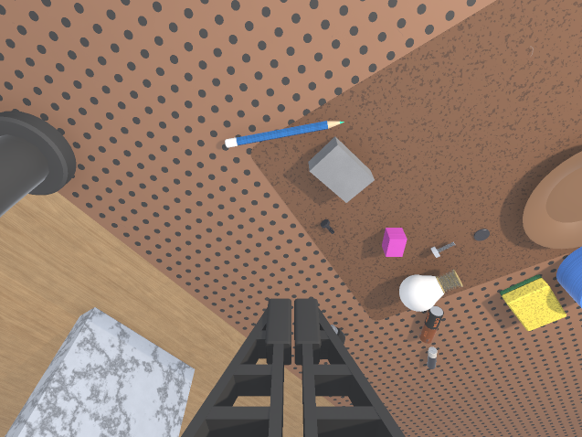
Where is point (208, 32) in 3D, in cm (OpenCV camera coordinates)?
(-7.4, -16.6, 29.3)

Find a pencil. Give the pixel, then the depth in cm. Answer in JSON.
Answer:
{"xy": [280, 133], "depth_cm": 34.0}

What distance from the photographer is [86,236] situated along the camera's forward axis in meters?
1.27

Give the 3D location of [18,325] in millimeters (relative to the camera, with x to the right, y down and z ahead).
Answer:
(-1322, 522, 1593)

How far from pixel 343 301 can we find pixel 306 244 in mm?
130

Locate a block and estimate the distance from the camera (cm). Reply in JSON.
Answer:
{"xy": [340, 170], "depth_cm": 34.9}

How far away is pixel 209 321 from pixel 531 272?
4.578ft

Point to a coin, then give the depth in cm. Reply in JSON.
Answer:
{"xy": [481, 234], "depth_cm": 42.8}

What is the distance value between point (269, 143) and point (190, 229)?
158 mm

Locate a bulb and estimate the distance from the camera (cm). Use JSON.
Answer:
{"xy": [426, 290], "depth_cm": 43.6}

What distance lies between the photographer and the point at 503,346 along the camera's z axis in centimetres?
58.1

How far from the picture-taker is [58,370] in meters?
1.26

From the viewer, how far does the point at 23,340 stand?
5.456 ft

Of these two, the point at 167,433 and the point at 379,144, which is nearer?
the point at 379,144

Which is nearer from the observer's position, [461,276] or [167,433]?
[461,276]

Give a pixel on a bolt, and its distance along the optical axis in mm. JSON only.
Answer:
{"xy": [326, 225], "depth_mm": 406}

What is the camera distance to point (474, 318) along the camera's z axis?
0.53 metres

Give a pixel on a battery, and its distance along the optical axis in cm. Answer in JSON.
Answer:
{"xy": [431, 324], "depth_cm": 51.1}

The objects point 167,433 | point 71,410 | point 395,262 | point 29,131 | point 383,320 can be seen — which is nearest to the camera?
point 29,131

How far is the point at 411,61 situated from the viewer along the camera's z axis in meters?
0.31

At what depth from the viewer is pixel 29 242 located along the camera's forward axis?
1.29 m

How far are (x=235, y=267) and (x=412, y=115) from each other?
0.973ft

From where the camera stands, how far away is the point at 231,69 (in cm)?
31.2
